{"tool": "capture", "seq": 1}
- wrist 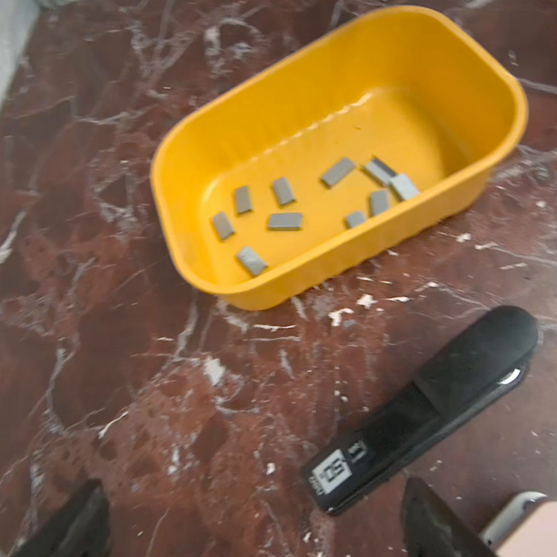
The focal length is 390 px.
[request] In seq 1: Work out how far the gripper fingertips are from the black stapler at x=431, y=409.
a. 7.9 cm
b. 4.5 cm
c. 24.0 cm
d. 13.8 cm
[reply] d. 13.8 cm
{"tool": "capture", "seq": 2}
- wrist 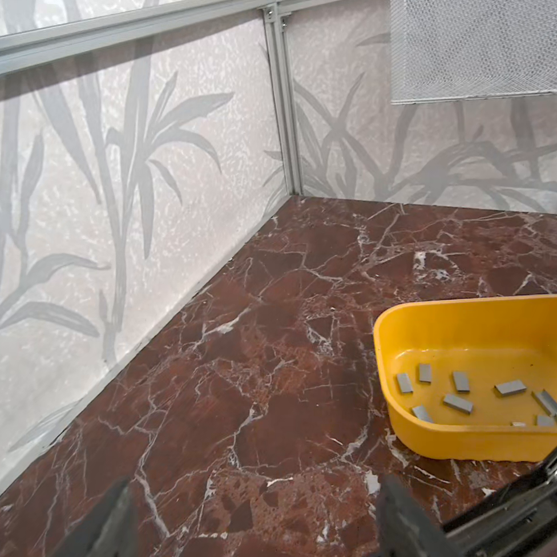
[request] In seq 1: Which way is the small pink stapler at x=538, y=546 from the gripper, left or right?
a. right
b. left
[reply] a. right
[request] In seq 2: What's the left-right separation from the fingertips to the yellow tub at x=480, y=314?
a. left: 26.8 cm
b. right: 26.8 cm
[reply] b. right: 26.8 cm
